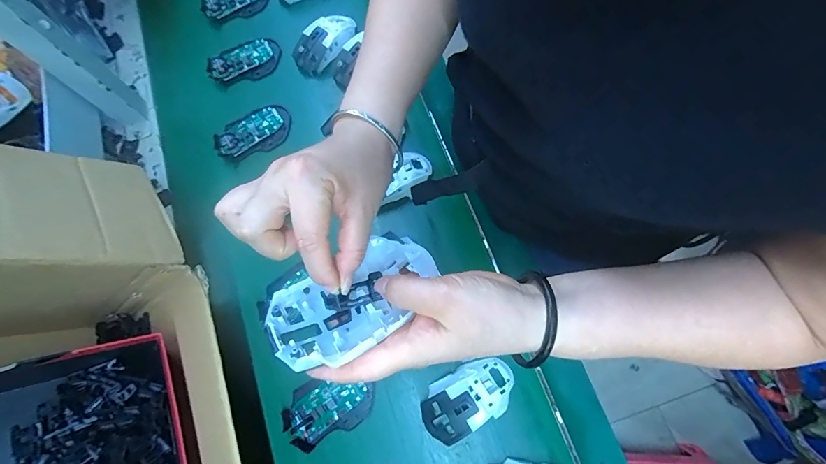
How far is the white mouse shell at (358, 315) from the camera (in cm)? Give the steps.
Edge pixels: (268, 335), (437, 267)
Actual span ≈ 12.4 cm
Apparent span = √((437 - 268)² + (335 - 267)²) = 182 px
Focal length ≈ 400 px
Depth = focal length · actual span / apparent span = 400 · 12.4 / 182 = 27.3 cm
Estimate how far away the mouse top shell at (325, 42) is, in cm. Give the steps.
Edge pixels: (350, 17), (302, 73)
Actual span ≈ 11.8 cm
Apparent span = √((350 - 302)² + (73 - 17)²) = 74 px
Depth = focal length · actual span / apparent span = 400 · 11.8 / 74 = 63.8 cm
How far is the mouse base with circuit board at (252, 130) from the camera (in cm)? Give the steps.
Edge pixels: (217, 153), (290, 116)
Actual span ≈ 12.5 cm
Apparent span = √((290 - 217)² + (153 - 116)²) = 82 px
Depth = focal length · actual span / apparent span = 400 · 12.5 / 82 = 61.0 cm
